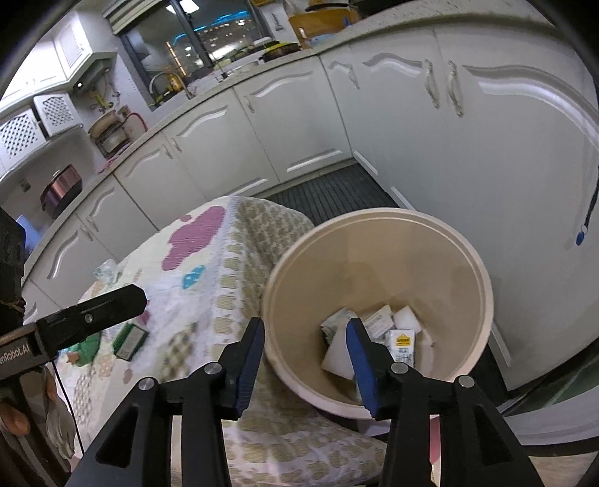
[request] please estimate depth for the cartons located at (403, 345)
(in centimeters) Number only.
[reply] 35.9
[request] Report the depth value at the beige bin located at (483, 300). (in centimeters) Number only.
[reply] 18.1
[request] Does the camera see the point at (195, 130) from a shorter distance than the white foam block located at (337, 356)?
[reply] no
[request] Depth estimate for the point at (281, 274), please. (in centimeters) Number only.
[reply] 30.6
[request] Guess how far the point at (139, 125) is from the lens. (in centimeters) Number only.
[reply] 124.7
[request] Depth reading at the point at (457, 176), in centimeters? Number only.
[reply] 38.6
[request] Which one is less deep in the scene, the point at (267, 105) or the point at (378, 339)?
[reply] point at (378, 339)
